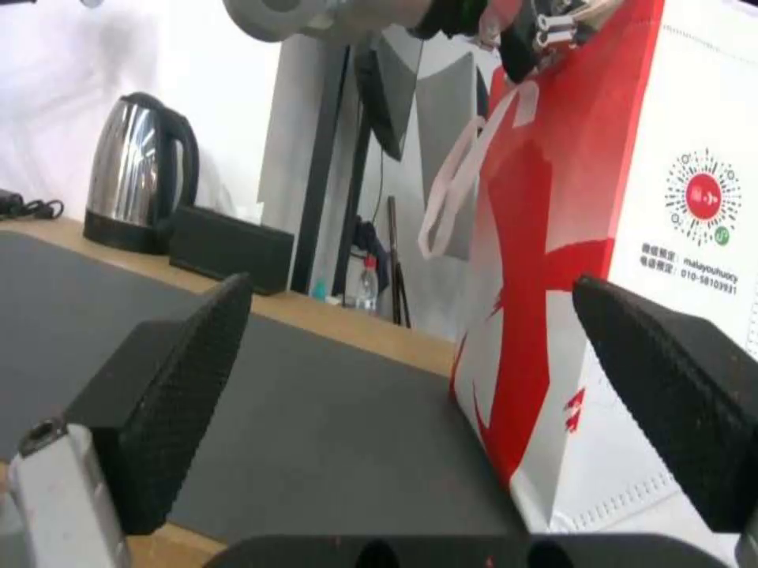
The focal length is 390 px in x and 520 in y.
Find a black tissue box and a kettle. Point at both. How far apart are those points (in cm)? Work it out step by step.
Black tissue box: at (214, 245), depth ≈ 75.9 cm
Kettle: at (133, 199), depth ≈ 76.5 cm
Difference in the image plane ≈ 18.1 cm
Depth difference = 76.5 − 75.9 = 0.6 cm
Total distance = √(difference in the image plane² + depth difference²) = √(18.1² + 0.6²) = 18.1 cm
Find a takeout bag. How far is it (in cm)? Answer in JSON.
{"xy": [614, 162], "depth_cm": 27.0}
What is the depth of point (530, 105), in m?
0.340
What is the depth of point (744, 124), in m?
0.267
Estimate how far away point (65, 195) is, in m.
0.905
